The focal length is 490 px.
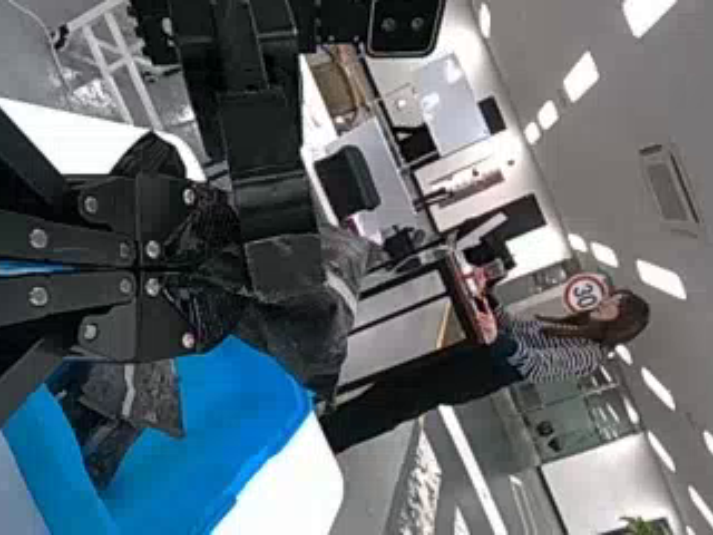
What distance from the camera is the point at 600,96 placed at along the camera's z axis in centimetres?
424.0

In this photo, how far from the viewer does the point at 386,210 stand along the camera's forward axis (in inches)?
69.07

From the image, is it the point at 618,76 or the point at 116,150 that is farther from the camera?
the point at 618,76

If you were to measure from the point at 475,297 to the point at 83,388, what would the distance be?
63.93 inches

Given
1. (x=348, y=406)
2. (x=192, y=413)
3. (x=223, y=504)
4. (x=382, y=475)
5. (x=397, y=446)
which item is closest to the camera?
(x=223, y=504)

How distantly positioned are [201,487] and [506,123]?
21.389 feet

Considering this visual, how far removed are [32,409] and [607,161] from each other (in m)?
5.143

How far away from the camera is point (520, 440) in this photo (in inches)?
252.02

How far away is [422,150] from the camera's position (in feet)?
20.202

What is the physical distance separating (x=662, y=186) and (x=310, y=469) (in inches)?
161.92

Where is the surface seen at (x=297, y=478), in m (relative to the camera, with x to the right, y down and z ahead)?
(-0.077, 0.280, 0.651)

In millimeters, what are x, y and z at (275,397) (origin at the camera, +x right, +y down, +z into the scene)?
(-96, 156, 590)

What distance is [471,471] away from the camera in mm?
4575

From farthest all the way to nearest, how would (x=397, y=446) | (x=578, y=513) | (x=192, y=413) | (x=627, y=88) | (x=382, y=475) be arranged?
(x=578, y=513) > (x=627, y=88) > (x=397, y=446) > (x=382, y=475) > (x=192, y=413)

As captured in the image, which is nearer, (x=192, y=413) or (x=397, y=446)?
(x=192, y=413)

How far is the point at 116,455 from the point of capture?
388 mm

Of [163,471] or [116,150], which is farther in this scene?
[116,150]

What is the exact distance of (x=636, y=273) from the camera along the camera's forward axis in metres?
4.759

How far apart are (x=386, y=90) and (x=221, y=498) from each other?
6244 millimetres

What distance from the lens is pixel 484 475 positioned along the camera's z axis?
479.0cm

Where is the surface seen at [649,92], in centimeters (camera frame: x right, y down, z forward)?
(224.7, -134.7, 350.1)

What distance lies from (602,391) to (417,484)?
4087mm

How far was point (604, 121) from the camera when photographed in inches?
170.30
